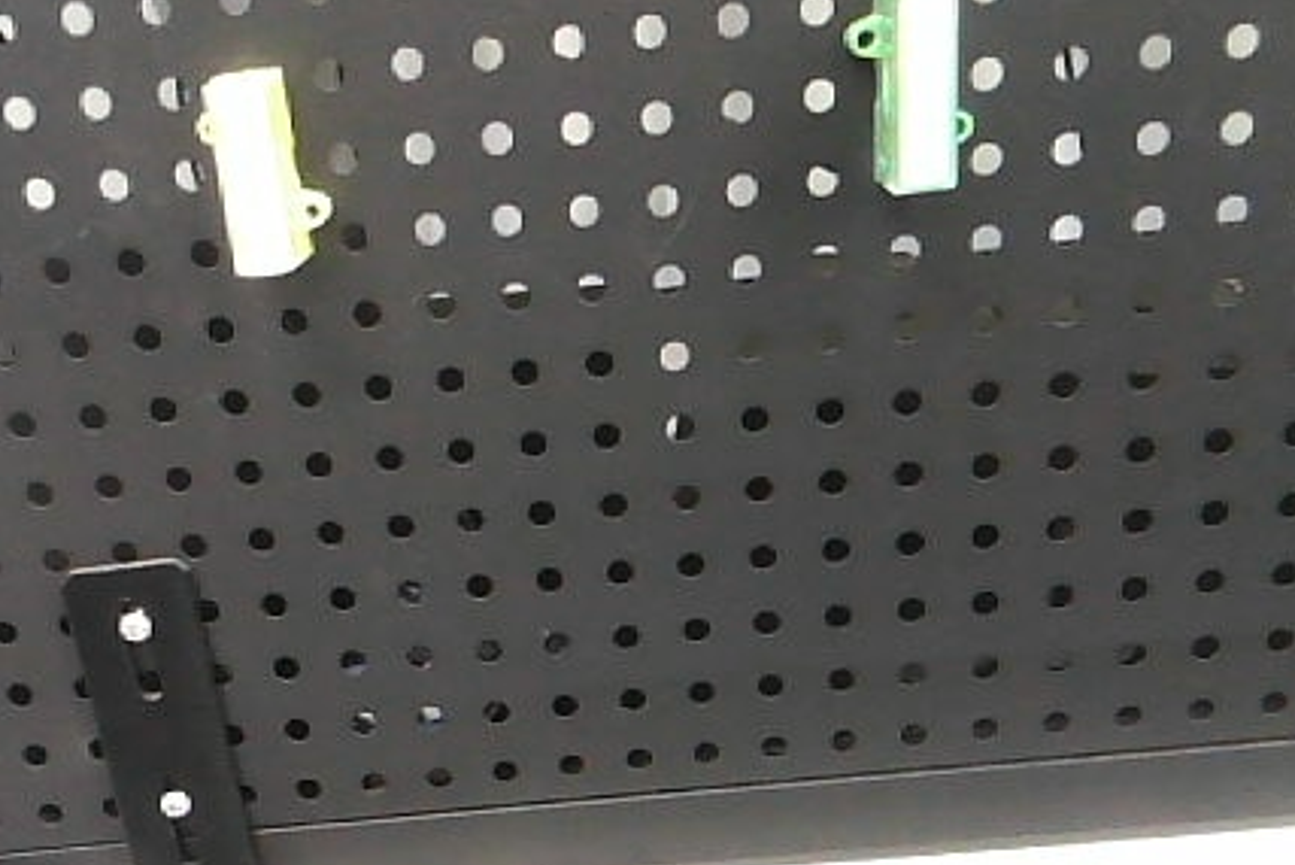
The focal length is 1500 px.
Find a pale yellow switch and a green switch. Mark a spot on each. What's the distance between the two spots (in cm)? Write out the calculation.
Pale yellow switch: at (256, 171), depth ≈ 29.4 cm
Green switch: at (914, 80), depth ≈ 27.9 cm
Offset across the image ≈ 12.5 cm
Depth offset = 29.4 - 27.9 = 1.5 cm
Distance = √(offset across the image² + depth offset²) = √(12.5² + 1.5²) = 12.6 cm
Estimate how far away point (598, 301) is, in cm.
31.6
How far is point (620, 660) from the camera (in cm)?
34.7
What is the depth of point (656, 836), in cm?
36.4
